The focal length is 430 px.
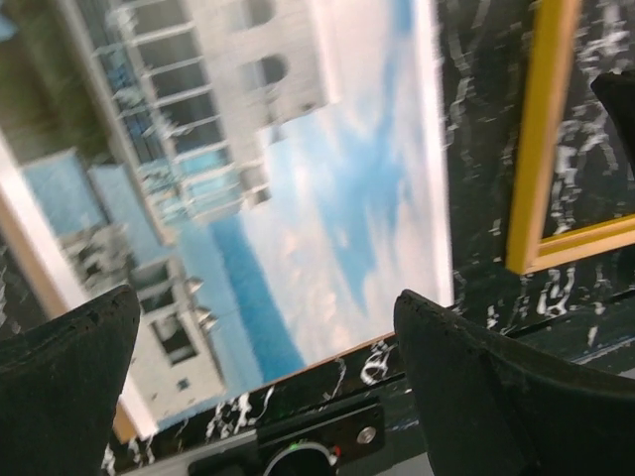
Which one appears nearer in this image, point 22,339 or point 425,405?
point 22,339

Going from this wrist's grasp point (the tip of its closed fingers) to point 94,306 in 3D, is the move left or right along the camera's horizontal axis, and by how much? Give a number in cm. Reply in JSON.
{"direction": "left", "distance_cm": 4.3}

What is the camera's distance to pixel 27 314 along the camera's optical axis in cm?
27.1

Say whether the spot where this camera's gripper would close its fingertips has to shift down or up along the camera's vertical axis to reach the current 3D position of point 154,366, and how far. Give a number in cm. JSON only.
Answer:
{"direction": "down", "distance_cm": 8.0}

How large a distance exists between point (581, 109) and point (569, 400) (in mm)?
399

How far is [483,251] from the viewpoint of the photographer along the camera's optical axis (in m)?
0.411

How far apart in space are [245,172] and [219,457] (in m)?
0.272

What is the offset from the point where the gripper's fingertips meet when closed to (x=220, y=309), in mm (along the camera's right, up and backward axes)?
(-56, -36, -173)

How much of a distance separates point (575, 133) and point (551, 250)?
0.109 m

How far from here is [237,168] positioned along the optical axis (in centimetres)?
28.7

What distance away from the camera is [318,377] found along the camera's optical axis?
1.290 feet

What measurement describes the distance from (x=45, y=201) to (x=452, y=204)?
309 millimetres

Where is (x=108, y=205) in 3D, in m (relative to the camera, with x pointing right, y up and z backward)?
(-0.134, 0.021, -0.262)

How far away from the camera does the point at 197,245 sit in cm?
29.6

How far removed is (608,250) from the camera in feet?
1.576

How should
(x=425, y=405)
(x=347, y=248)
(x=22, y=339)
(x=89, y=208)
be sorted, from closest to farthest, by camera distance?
(x=22, y=339)
(x=425, y=405)
(x=89, y=208)
(x=347, y=248)

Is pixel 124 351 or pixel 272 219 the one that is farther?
pixel 272 219

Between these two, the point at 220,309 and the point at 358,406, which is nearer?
the point at 220,309

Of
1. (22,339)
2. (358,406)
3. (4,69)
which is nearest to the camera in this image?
(22,339)

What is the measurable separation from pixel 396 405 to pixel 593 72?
352mm

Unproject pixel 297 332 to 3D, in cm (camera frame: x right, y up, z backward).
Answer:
(-1.8, -7.9, -35.8)

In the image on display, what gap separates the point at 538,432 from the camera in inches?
2.87

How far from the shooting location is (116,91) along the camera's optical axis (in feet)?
0.793

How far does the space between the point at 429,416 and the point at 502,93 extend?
30.7cm

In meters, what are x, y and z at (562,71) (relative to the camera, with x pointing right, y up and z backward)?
(0.187, 0.128, -0.351)

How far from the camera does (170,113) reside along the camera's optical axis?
257 mm

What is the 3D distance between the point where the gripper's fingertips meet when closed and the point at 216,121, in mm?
161
